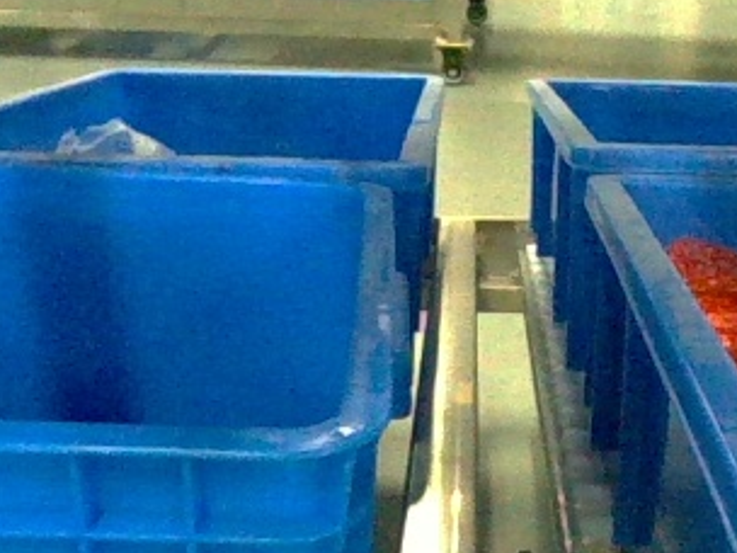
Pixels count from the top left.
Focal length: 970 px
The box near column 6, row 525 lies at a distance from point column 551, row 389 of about 19.3 inches.
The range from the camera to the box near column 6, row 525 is 10.1 inches.
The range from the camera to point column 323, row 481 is 10.0 inches.
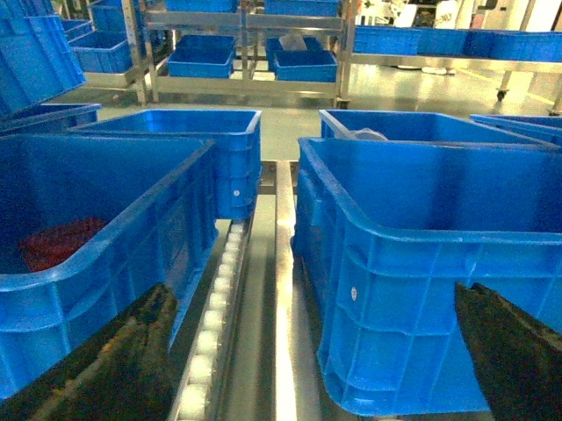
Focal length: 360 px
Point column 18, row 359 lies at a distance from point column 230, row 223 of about 19.2 inches.
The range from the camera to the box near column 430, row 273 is 8.9 inches.
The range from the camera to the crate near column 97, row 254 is 8.1 inches.
